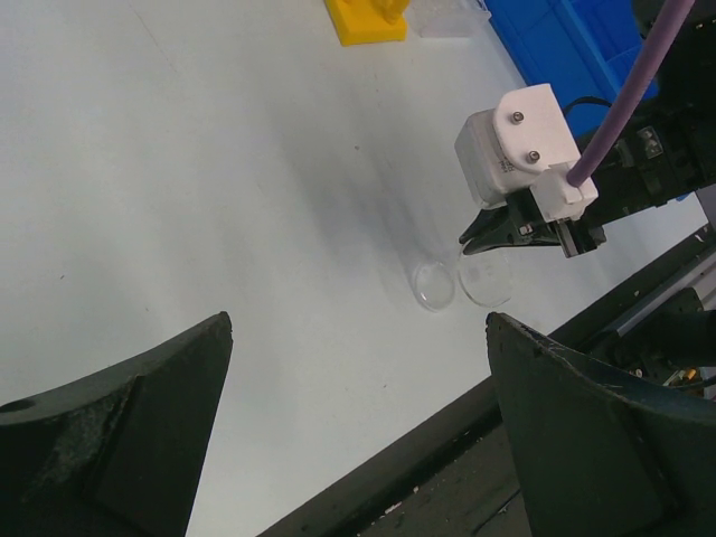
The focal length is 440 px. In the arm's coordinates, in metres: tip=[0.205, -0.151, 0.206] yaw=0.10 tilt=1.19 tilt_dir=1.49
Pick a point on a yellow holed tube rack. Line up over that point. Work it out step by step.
Yellow holed tube rack: pixel (361, 21)
Going straight down, the gripper lands at: (250, 361)
Offset right in the image ≈ 0.085 m
Offset up in the image ≈ 0.325 m
Image right, in the arm's axes = (cos(yaw), sin(yaw)) = (cos(0.10), sin(0.10)) = (0.995, 0.100)
Image up, in the arm's axes = (-sin(yaw), cos(yaw)) = (-0.100, 0.995)
Move = offset right * image right + offset up * image up = 0.085 * (0.995, 0.100) + 0.325 * (-0.100, 0.995) = (0.052, 0.332) m
Goal = tip + move = (0.205, -0.151) + (0.052, 0.332) = (0.257, 0.181) m
Length of the move = sqrt(0.052^2 + 0.332^2) = 0.336 m
Lined up before the move (within 0.02 m)? 0.336 >= 0.02, so no
